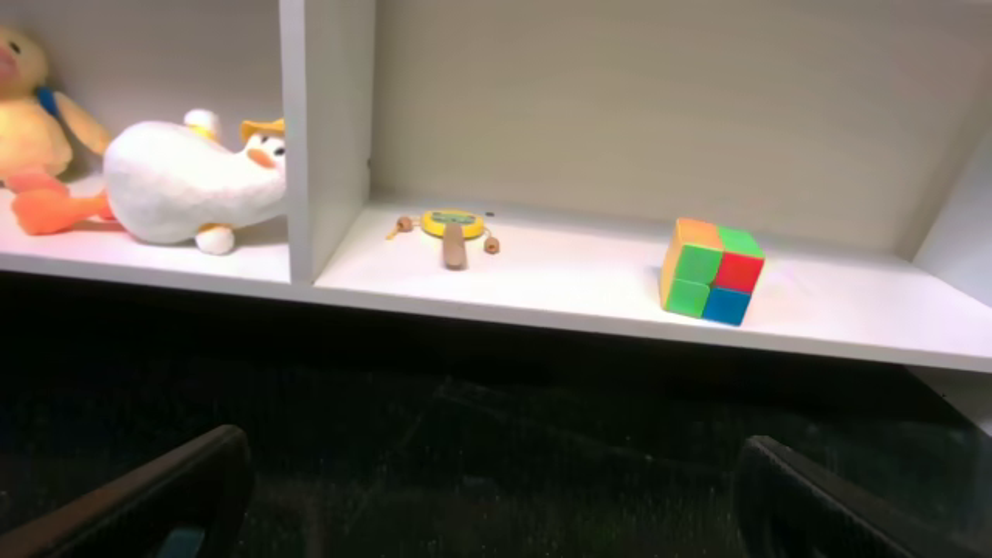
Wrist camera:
sideways offset of the orange-and-green plastic puzzle cube from fingertips (m) = 0.138 to the right
the orange-and-green plastic puzzle cube ahead of fingertips along the approach axis (m) = 0.224
